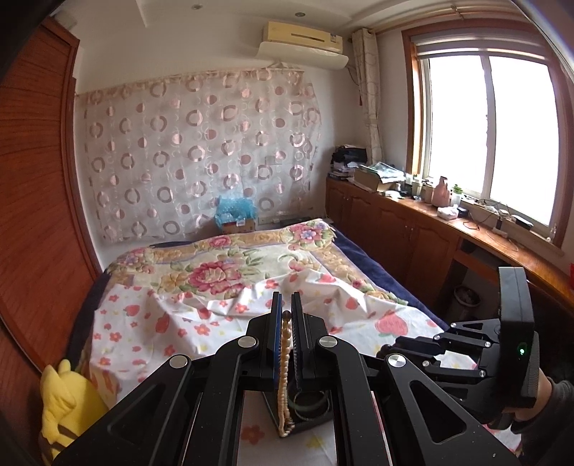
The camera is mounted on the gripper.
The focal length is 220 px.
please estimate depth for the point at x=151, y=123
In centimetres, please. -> 142.4
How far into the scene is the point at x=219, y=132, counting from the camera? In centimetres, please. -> 171.0
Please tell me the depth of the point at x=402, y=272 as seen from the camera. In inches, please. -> 60.7
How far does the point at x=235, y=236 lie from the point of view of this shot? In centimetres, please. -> 140.8
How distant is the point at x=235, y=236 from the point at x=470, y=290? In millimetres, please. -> 1818
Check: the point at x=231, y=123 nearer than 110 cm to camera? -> no
